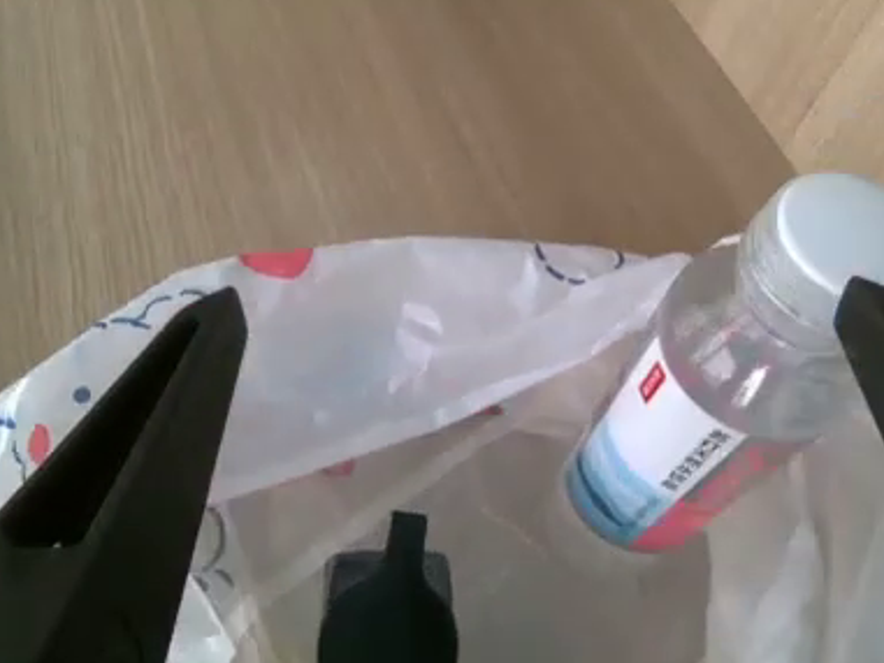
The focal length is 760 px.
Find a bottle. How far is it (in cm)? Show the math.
Location: (741, 385)
Edges: (660, 306), (830, 423)
Apparent size = √((830 − 660)² + (423 − 306)²) = 206 px
True size ≈ 5.4 cm
Depth = focal length × true size ÷ apparent size = 760 × 5.4 ÷ 206 = 19.9 cm
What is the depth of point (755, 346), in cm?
18.1
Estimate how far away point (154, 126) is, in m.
0.41
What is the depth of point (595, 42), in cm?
48.7
